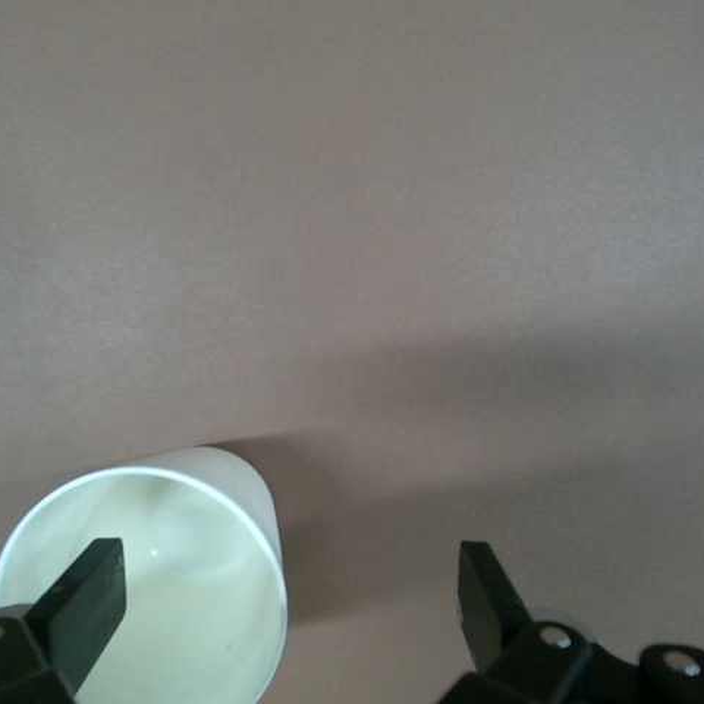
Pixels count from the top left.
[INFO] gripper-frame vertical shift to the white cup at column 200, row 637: 3.4 centimetres down
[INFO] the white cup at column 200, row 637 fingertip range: 5.3 centimetres
